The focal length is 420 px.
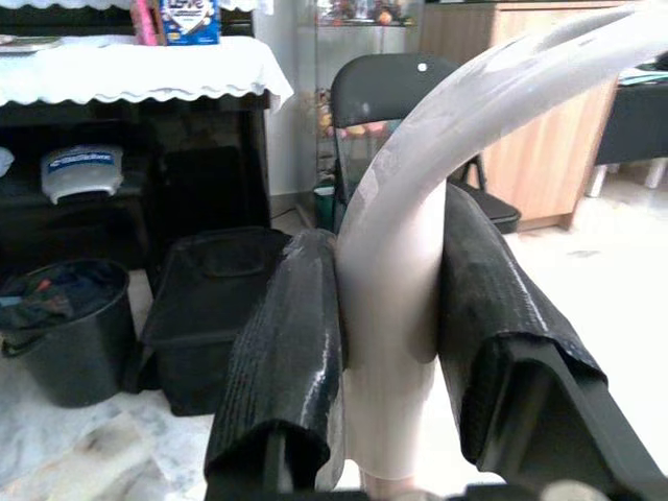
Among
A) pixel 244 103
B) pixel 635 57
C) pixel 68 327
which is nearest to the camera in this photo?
pixel 635 57

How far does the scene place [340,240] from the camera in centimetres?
7.5

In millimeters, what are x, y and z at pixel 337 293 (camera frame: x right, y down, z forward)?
(1, 10, 77)

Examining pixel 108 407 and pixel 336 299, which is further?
pixel 108 407

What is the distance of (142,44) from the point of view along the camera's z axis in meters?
1.047

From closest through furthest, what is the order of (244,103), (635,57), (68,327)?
(635,57)
(68,327)
(244,103)

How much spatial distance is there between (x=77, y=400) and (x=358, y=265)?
3.937 feet

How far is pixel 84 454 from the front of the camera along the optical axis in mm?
935

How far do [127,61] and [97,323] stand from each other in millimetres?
621

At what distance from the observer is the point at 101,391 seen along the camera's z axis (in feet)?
3.394

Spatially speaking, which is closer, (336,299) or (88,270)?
(336,299)

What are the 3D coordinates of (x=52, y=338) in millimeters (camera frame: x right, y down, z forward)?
(-613, 211, 900)

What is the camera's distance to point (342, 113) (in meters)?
1.142

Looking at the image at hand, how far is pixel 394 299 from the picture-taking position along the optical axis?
0.072 m

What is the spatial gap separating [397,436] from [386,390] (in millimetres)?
17

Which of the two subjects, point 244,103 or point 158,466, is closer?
point 158,466

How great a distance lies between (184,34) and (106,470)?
3.461ft

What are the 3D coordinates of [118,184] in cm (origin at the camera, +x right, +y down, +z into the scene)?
(-55.0, -14.6, 105.9)

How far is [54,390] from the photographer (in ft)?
3.236

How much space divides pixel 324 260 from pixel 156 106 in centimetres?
112.8

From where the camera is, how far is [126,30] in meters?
1.191

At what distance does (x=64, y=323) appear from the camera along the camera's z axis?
90.5 centimetres

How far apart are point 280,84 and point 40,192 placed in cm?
66.1
